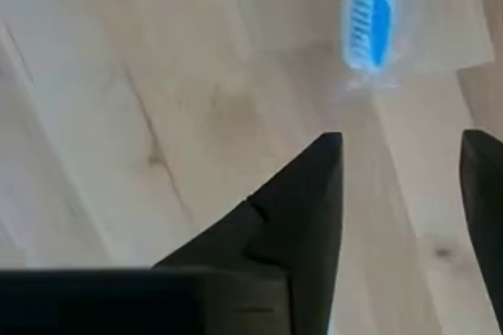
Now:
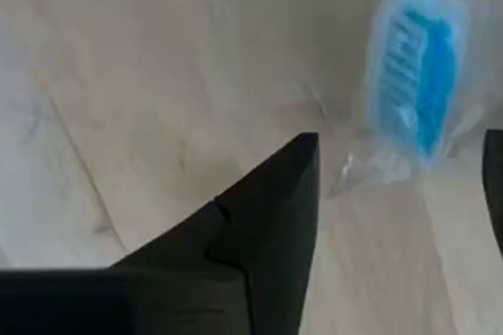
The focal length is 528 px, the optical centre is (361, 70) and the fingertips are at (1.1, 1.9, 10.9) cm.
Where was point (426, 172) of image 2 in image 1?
[377, 88]
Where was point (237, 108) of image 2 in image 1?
[253, 57]
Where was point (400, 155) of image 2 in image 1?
[361, 80]
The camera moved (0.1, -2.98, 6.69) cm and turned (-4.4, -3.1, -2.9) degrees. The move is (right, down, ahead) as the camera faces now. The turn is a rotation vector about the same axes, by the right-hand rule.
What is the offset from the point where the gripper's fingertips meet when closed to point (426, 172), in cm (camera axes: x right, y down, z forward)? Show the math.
In image 1: (377, 88)
Lens distortion: small
With the camera's turn undone = (377, 88) rotated by (4.4, 3.1, 2.9) degrees = (406, 49)
Parallax in y = 49 - 172 = -123 px
Pixels from centre = 49 - 70 = -21 px
Depth = (focal length * move down - pixels from centre * move ahead) / parallax = (528 * (-2.98) - (-21) * 6.69) / (-123) = (-1573.44 - (-140.49)) / (-123) = -1432.95 / (-123) = 11.7 cm
Right of the camera = (x - centre x) * depth / focal length = (426 - 361) * 11.7 / 528 = 1.4 cm
Down from the camera = (y - centre y) * depth / focal length = (172 - 70) * 11.7 / 528 = 2.3 cm
Offset = (right, down, depth) - fingertips = (1.4, 2.3, 11.7) - (1.1, 1.9, 10.9) = (0.3, 0.4, 0.8) cm
Between the fingers? yes
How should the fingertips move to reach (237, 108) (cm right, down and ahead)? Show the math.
In image 1: (253, 57)
Lens distortion: small
With the camera's turn undone = (253, 57) rotated by (4.4, 3.1, 2.9) degrees = (284, 12)
Parallax in y = 12 - 108 = -96 px
Pixels from centre = 12 - 70 = -58 px
Depth = (focal length * move down - pixels from centre * move ahead) / parallax = (528 * (-2.98) - (-58) * 6.69) / (-96) = (-1573.44 - (-388.02)) / (-96) = -1185.42 / (-96) = 12.3 cm
Right of the camera = (x - centre x) * depth / focal length = (237 - 361) * 12.3 / 528 = -2.9 cm
Down from the camera = (y - centre y) * depth / focal length = (108 - 70) * 12.3 / 528 = 0.9 cm
Offset = (right, down, depth) - fingertips = (-2.9, 0.9, 12.3) - (1.1, 1.9, 10.9) = (-4.0, -1.0, 1.4) cm
Between the fingers? no
